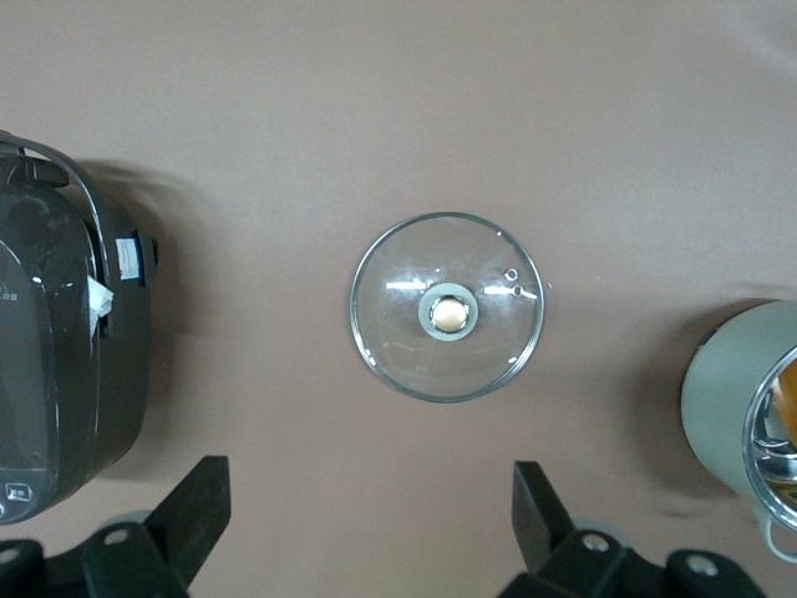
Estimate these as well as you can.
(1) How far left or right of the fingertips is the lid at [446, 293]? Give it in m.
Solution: right 0.061 metres
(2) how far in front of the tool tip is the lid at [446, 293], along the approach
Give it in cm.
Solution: 40.5 centimetres
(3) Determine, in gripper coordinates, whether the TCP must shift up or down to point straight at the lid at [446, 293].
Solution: up
